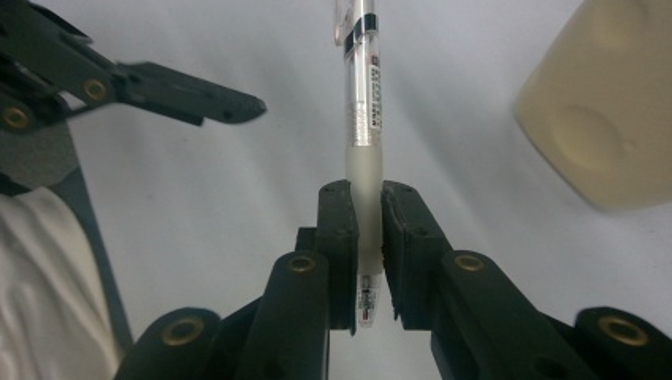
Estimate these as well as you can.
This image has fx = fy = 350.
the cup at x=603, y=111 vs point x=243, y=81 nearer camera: The cup at x=603, y=111.
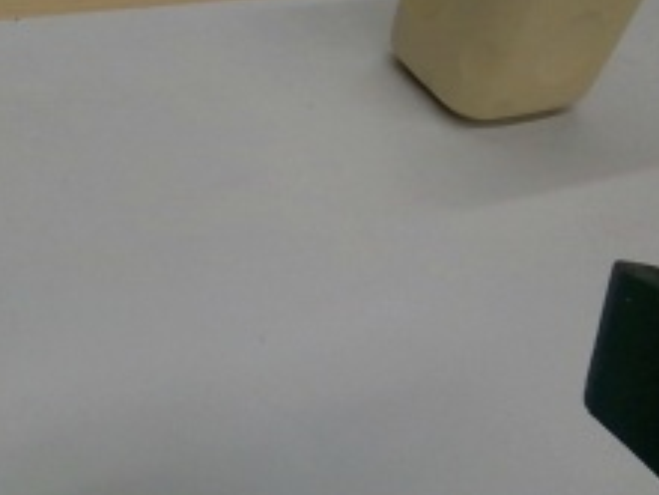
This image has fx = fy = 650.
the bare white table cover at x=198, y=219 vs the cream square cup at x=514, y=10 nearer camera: The bare white table cover.
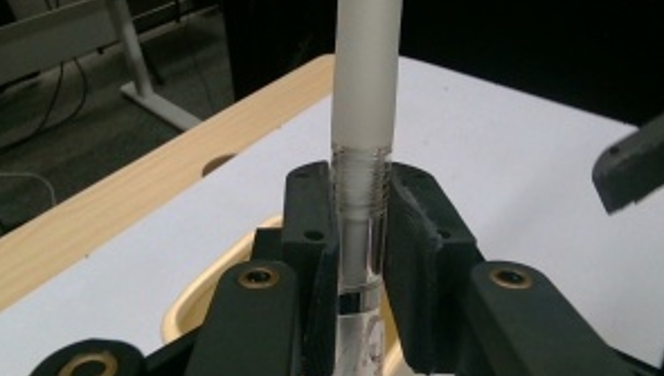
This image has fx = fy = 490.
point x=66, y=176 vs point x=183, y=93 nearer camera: Point x=66, y=176.
